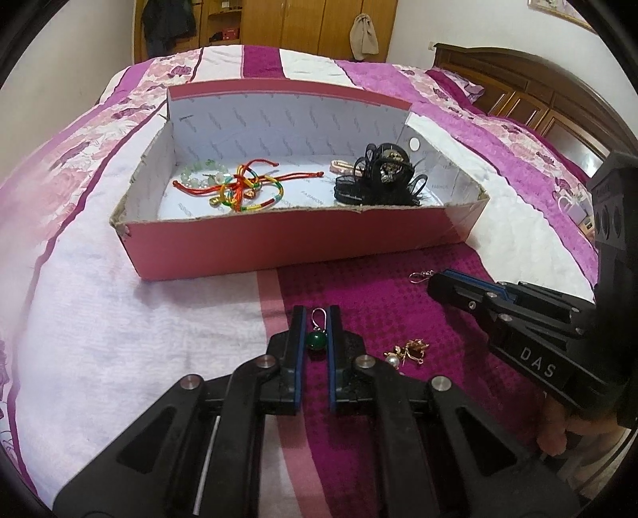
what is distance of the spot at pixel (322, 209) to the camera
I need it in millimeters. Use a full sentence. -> The range from the camera to the spot at pixel (322, 209) is 115 mm.
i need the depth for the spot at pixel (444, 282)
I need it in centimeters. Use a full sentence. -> The spot at pixel (444, 282) has a depth from the camera of 13.9 cm.
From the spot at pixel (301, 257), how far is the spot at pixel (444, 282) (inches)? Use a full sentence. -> The distance of the spot at pixel (301, 257) from the spot at pixel (444, 282) is about 3.6 in.
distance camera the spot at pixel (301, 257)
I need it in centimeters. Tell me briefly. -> The depth of the spot at pixel (301, 257) is 14.1 cm.
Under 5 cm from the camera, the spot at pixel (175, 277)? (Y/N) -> N.
